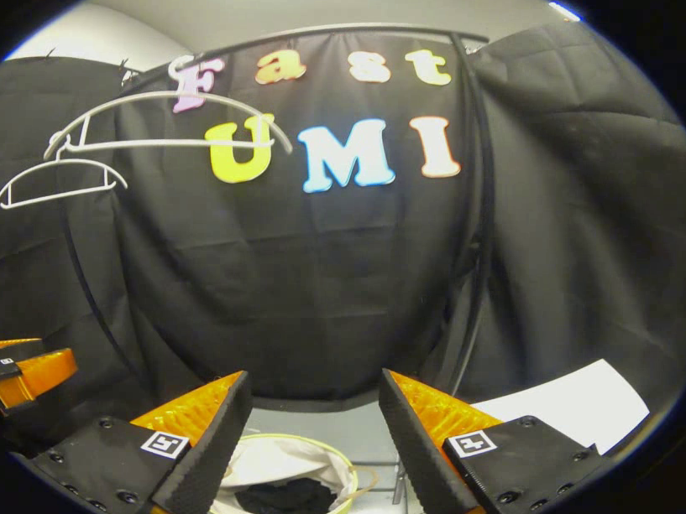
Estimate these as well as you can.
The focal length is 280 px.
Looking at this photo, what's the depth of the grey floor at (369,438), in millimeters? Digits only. 749
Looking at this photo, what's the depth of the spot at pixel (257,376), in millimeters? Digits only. 966
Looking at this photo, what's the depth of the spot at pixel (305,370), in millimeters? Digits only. 981
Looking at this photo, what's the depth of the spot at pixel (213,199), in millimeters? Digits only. 897
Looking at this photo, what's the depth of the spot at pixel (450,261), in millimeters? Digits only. 972
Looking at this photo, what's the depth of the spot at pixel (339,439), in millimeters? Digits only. 749
